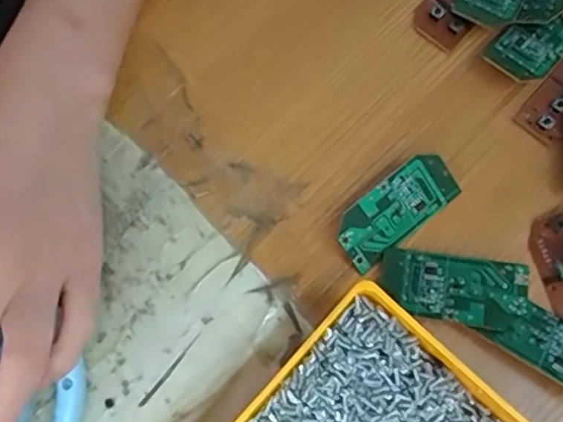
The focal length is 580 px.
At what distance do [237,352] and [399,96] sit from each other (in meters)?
0.147

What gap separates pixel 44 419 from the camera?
0.246 m

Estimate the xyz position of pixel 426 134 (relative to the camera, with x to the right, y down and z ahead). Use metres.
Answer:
(0.071, -0.037, 0.279)

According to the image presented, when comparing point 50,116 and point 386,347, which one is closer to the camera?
point 386,347

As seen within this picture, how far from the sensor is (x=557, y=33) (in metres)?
0.277

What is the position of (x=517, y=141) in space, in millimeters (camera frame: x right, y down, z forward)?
(113, -33, 271)

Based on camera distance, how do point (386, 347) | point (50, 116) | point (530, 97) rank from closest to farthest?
point (386, 347) → point (50, 116) → point (530, 97)

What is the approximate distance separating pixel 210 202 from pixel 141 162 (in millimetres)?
39

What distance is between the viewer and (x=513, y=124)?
0.895 feet

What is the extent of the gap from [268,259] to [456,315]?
84 mm

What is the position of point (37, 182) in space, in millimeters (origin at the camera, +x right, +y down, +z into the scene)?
(-97, -12, 236)

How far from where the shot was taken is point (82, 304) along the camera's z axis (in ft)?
0.762

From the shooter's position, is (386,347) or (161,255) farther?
(161,255)

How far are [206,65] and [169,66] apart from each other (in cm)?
1.8

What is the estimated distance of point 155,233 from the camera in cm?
26.5

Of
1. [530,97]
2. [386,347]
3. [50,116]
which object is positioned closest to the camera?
[386,347]

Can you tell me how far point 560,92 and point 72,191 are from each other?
230mm

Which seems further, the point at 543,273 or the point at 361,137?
the point at 361,137

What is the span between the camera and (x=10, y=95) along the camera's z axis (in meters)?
0.242

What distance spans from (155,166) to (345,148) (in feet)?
0.298

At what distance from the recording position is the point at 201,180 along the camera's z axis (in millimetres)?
271

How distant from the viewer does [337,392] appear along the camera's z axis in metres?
0.216

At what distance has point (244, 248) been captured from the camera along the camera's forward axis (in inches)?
10.30
